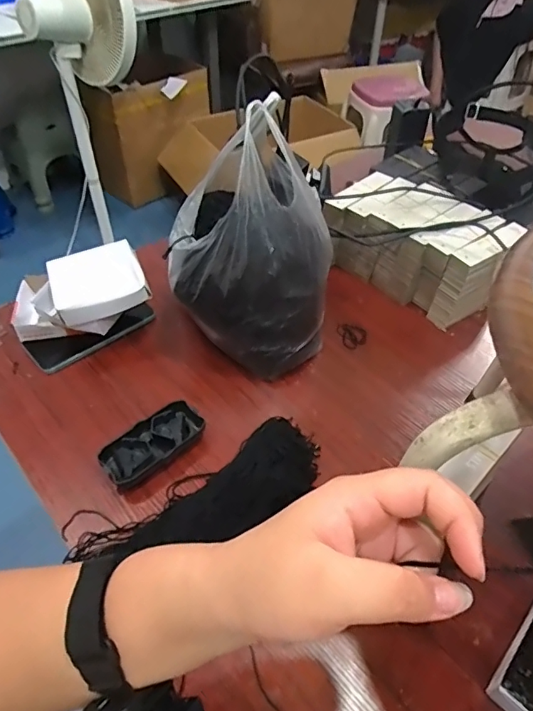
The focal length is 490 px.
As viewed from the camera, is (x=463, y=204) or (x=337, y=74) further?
(x=337, y=74)

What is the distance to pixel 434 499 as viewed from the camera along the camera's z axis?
21.1 cm

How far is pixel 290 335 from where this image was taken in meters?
0.566

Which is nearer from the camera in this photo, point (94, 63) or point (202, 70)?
point (94, 63)

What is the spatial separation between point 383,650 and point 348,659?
0.031 meters

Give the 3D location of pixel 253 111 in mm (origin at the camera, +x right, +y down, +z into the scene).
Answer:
(-13, -240, 485)

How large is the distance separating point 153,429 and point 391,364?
1.007 feet

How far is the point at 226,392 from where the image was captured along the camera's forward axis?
0.597 metres

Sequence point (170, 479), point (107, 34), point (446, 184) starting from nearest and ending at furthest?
point (170, 479) < point (446, 184) < point (107, 34)

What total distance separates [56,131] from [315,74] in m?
1.185

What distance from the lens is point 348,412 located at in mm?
594

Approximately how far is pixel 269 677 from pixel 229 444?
229 mm

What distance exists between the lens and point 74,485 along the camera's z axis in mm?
514

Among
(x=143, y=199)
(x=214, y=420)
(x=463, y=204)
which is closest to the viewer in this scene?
(x=214, y=420)

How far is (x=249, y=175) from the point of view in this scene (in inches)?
19.21

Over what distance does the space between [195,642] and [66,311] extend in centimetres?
42.4

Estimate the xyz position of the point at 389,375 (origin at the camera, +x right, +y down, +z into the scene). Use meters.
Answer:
(0.154, 0.026, 0.622)

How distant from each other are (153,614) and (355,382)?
420 millimetres

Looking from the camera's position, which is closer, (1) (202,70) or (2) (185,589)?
(2) (185,589)

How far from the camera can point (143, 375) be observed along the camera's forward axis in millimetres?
608

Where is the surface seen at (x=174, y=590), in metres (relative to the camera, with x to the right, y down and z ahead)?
(-0.044, 0.112, 0.234)

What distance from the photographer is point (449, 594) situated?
203mm

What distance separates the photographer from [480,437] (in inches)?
10.01
